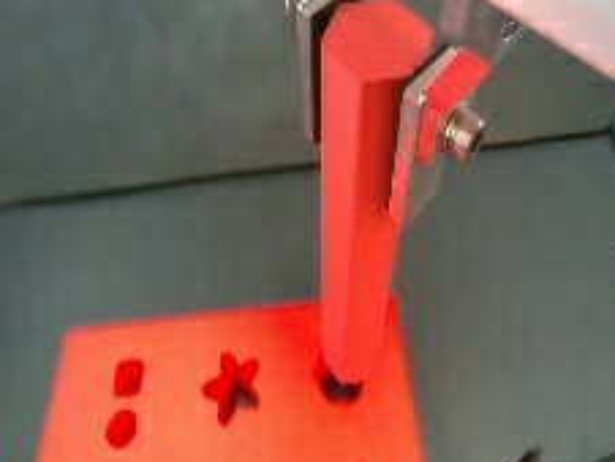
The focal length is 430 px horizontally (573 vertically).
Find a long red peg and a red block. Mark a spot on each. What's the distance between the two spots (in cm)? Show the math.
Long red peg: pixel (368, 50), depth ≈ 11.9 cm
Red block: pixel (238, 414), depth ≈ 26.6 cm
Difference across the image ≈ 14.1 cm
Depth difference = 26.6 - 11.9 = 14.7 cm
Distance = sqrt(difference across the image^2 + depth difference^2) = sqrt(14.1^2 + 14.7^2) = 20.4 cm
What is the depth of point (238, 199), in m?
0.409
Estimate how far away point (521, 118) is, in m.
0.445
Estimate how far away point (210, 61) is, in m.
0.395
